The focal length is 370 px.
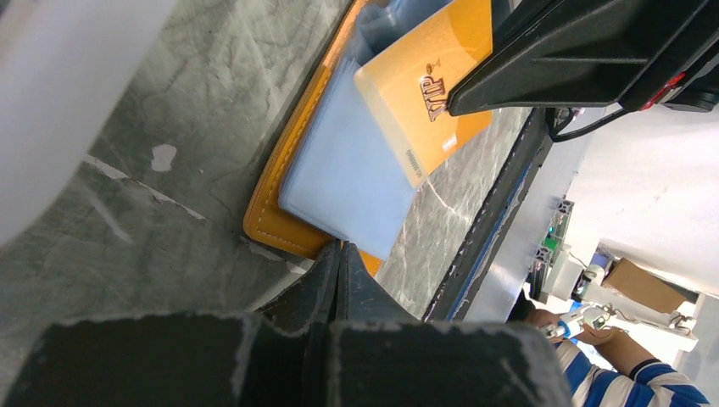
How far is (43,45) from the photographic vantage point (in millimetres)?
65

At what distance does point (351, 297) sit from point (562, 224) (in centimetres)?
87.6

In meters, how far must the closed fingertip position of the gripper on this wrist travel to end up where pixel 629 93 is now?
0.145

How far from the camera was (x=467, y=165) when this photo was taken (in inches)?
10.16

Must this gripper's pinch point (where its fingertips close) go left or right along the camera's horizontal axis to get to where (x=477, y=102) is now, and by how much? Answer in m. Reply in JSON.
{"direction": "right", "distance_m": 0.057}

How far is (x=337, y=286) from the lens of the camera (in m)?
0.097

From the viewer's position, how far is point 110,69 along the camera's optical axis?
2.94 inches

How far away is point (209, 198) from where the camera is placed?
0.104m

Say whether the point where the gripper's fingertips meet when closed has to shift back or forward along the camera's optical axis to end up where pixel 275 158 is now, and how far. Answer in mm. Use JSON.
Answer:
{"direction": "back", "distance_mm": 38}

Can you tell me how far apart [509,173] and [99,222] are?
0.341 metres

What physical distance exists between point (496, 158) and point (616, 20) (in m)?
0.171

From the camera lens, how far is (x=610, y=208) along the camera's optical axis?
170.3 cm

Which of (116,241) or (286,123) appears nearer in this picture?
(116,241)

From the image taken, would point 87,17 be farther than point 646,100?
No

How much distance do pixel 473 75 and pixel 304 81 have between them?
7.2 cm

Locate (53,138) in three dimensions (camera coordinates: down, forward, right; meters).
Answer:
(-0.013, 0.071, -0.060)

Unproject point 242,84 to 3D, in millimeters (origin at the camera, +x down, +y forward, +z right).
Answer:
(-33, 100, -32)

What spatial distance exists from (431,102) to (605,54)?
0.240 feet

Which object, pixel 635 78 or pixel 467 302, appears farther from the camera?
pixel 467 302

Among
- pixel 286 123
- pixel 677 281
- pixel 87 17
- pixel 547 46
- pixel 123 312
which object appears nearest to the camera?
pixel 87 17

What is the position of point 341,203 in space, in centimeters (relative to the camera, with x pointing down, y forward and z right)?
(-0.1, 13.5, -0.6)

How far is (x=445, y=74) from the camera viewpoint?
141 mm

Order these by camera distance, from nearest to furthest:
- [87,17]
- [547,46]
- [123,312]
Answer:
[87,17]
[123,312]
[547,46]

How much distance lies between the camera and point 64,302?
3.30 inches

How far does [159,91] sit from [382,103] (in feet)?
0.245

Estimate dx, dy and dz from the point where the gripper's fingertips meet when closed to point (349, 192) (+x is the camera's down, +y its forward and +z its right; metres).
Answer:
(-0.022, -0.012, 0.003)

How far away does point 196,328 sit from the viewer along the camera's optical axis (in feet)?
0.109
